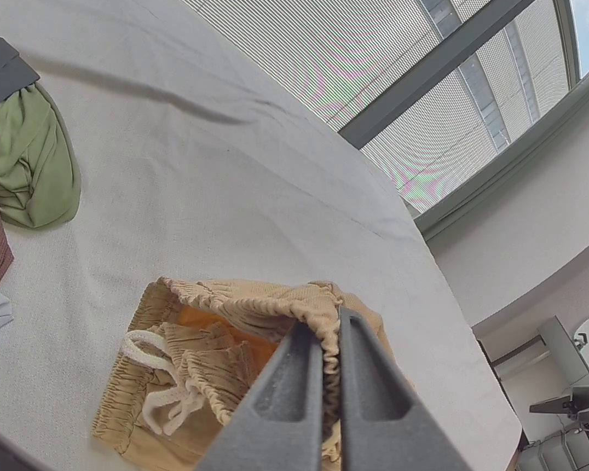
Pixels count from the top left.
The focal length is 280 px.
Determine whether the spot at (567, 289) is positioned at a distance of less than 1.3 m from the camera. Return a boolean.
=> false
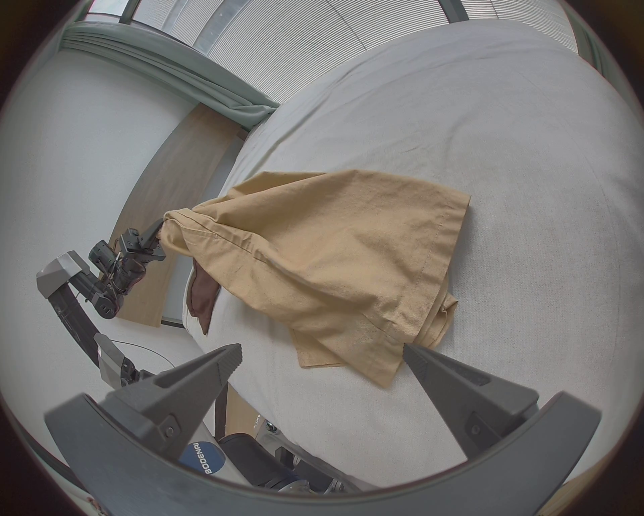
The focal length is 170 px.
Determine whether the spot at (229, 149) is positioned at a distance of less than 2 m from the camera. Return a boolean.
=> true
